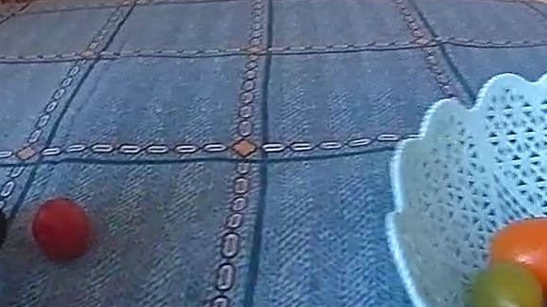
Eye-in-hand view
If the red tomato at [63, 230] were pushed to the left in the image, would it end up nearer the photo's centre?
no
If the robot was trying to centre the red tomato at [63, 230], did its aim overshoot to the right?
yes
